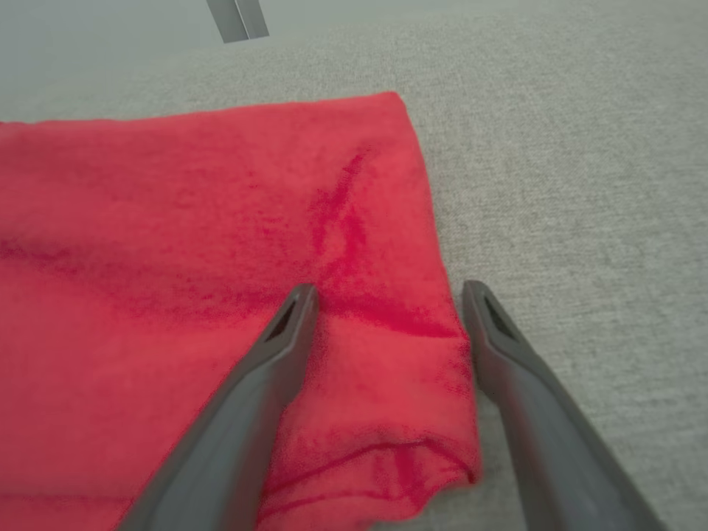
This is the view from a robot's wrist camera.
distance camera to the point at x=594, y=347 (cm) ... 9
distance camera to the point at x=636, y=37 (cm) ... 18
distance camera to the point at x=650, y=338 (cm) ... 9
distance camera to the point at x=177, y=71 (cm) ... 25
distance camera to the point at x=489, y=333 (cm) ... 8
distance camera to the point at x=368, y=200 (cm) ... 11
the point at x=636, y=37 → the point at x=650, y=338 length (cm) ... 19
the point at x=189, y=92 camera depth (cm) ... 22
